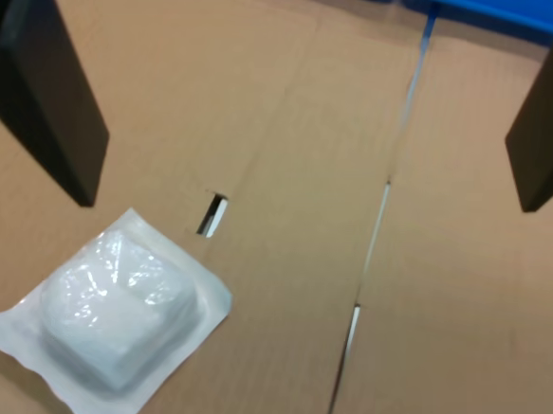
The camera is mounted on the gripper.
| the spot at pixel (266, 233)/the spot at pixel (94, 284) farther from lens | spot at pixel (266, 233) |
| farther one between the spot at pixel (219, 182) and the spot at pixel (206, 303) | spot at pixel (219, 182) |
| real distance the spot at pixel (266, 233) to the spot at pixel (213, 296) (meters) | 0.04 |
